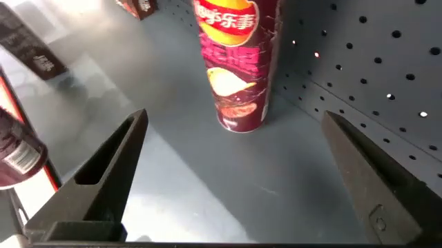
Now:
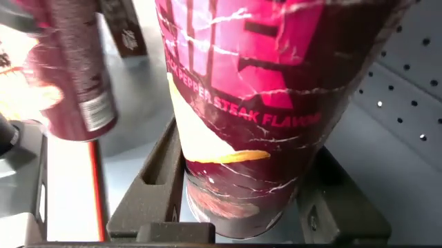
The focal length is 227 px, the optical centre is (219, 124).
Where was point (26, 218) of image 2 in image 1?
[15, 238]
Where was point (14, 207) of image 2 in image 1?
[0, 235]
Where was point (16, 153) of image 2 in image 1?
out of view
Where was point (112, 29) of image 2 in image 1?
[21, 59]
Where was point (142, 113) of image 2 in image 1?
[80, 127]
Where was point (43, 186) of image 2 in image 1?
[20, 209]
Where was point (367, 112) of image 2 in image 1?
hidden
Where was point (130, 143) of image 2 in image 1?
[78, 155]
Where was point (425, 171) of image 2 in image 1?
[292, 109]
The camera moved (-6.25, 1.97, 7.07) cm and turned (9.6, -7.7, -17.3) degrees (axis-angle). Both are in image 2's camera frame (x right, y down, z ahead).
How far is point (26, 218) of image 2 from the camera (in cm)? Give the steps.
Same point in image 1: (15, 238)
Lens distortion: small
Corrected for the turn = (15, 238) rotated by (-9.6, 7.7, 17.3) degrees = (24, 211)
Parallax in y = 211 - 218 = -7 px, too small to triangulate
Depth ≈ 33.5 cm
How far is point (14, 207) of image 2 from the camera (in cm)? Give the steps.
Same point in image 1: (0, 235)
Lens distortion: small
Corrected for the turn = (0, 235) rotated by (-9.6, 7.7, 17.3) degrees = (14, 203)
Parallax in y = 203 - 207 = -4 px, too small to triangulate
Depth ≈ 34.3 cm
